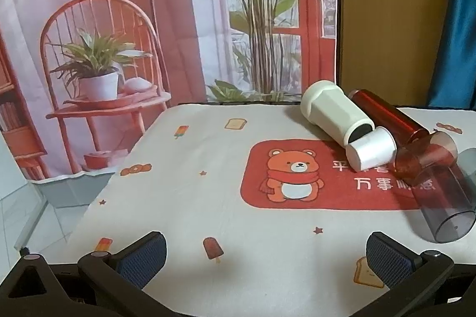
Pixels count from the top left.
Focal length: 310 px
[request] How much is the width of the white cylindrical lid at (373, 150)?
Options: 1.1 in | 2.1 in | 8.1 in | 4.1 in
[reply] 2.1 in
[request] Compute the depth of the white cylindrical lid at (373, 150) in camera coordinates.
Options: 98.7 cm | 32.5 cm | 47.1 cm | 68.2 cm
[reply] 47.1 cm
